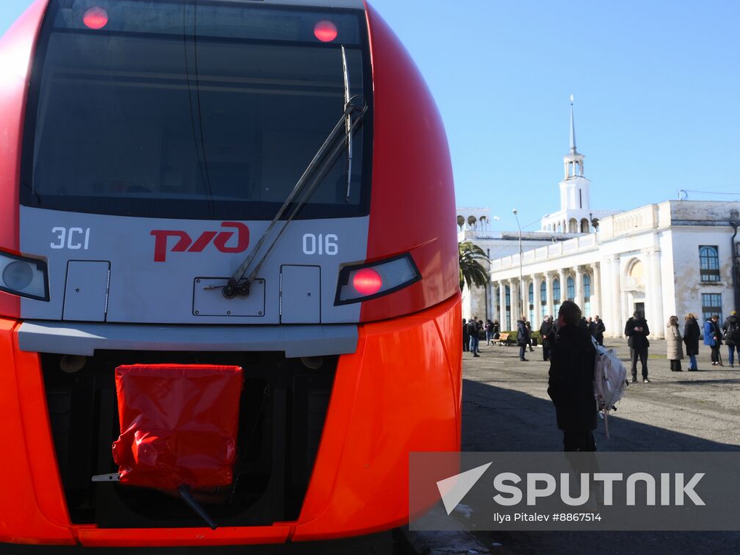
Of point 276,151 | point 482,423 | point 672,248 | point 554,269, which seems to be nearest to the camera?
point 276,151

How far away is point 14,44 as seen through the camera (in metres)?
3.30

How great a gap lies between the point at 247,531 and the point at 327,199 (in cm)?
142

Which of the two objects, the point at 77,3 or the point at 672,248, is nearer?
the point at 77,3

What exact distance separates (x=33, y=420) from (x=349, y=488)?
1.27 m

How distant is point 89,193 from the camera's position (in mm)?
2997

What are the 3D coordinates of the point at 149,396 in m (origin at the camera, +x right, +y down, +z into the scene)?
(-0.83, 0.44, 2.61)

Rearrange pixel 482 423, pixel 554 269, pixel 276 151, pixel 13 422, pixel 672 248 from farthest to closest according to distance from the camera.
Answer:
pixel 554 269 > pixel 672 248 > pixel 482 423 > pixel 276 151 > pixel 13 422

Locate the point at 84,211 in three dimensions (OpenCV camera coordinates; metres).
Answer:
(-1.21, -0.28, 2.93)

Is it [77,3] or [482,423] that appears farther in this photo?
[482,423]

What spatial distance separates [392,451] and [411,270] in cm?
79

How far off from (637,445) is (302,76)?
544 centimetres

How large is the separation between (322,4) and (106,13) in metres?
1.08

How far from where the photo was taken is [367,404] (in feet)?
9.35

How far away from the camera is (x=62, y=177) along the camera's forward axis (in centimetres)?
304

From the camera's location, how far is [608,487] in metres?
5.41

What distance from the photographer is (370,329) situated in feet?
9.55

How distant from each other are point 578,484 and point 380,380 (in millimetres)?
2931

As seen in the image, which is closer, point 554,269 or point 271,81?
point 271,81

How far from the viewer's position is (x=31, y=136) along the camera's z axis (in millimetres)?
3059

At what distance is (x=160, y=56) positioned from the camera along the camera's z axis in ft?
10.8

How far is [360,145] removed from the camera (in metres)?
3.24

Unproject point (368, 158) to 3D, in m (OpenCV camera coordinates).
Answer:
(-0.01, -0.56, 3.21)
